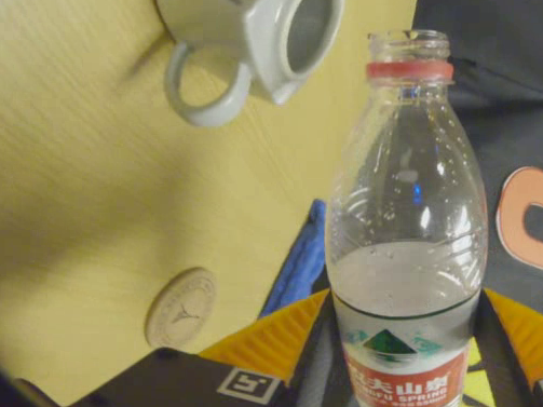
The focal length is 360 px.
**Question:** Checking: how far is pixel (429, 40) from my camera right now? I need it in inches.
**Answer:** ~3.4 inches

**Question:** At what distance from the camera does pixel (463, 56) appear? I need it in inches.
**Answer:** ~34.0 inches

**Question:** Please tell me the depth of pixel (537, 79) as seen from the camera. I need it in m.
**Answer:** ~0.778 metres

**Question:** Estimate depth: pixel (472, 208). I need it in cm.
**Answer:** ~9.4 centimetres

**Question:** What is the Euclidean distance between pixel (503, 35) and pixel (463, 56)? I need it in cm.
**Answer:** ~16.2 centimetres

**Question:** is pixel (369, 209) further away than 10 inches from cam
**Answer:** Nope

